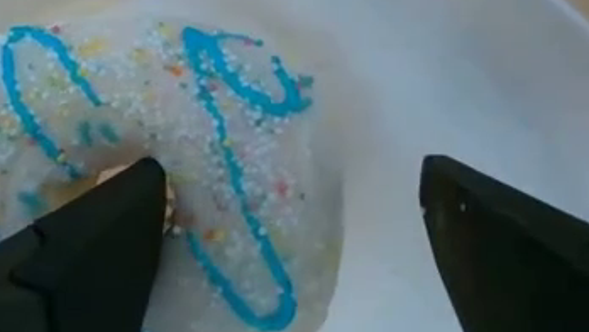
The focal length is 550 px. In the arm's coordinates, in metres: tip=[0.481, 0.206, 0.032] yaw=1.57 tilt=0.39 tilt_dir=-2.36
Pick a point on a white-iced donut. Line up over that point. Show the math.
White-iced donut: at (99, 90)
Going straight down, the gripper lands at: (297, 185)
Gap right in the picture: about -0.028 m
Gap up in the picture: about 0.020 m
Picture right, in the arm's axes = (cos(yaw), sin(yaw)) = (cos(1.57), sin(1.57)) = (0.001, 1.000)
Picture up, in the arm's axes = (-sin(yaw), cos(yaw)) = (-1.000, 0.001)
Move = gap right * picture right + gap up * picture up = -0.028 * (0.001, 1.000) + 0.020 * (-1.000, 0.001) = (-0.020, -0.028) m
Goal = tip + move = (0.481, 0.206) + (-0.020, -0.028) = (0.461, 0.178) m
Distance to move = sqrt((-0.020)^2 + (-0.028)^2) = 0.034 m
Lined up before the move (within 0.02 m)? 0.034 >= 0.02, so no
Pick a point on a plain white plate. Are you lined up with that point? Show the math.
Plain white plate: at (471, 73)
Going straight down, the gripper lands at: (297, 185)
Gap right in the picture: about 0.033 m
Gap up in the picture: about 0.022 m
Picture right, in the arm's axes = (cos(yaw), sin(yaw)) = (cos(1.57), sin(1.57)) = (0.001, 1.000)
Picture up, in the arm's axes = (-sin(yaw), cos(yaw)) = (-1.000, 0.001)
Move = gap right * picture right + gap up * picture up = 0.033 * (0.001, 1.000) + 0.022 * (-1.000, 0.001) = (-0.022, 0.033) m
Goal = tip + move = (0.481, 0.206) + (-0.022, 0.033) = (0.459, 0.239) m
Distance to move = sqrt((-0.022)^2 + 0.033^2) = 0.040 m
Lined up (within 0.02 m)? 0.040 >= 0.02, so no
